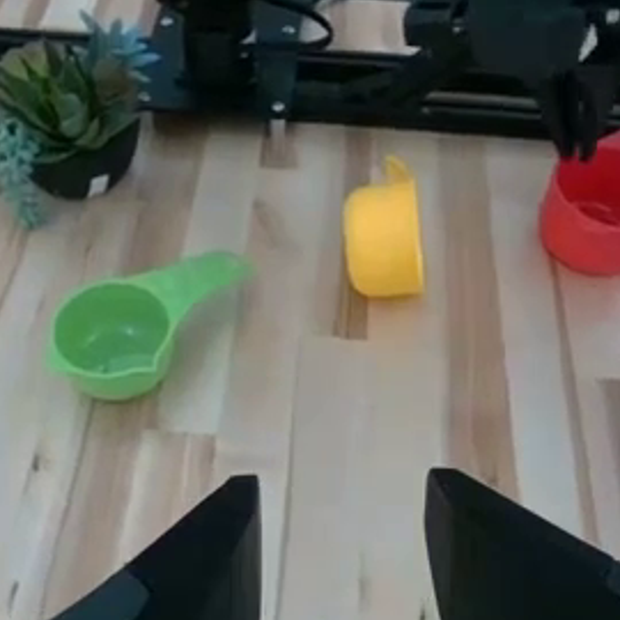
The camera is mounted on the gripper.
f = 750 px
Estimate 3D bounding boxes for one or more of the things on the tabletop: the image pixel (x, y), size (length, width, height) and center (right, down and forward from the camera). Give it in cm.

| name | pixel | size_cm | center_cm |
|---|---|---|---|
| yellow measuring cup | [382, 221] | [13.1, 5.0, 7.1] | [4.9, -7.0, 52.1] |
| green measuring cup | [113, 338] | [12.9, 7.8, 4.0] | [-9.3, 1.7, 46.1] |

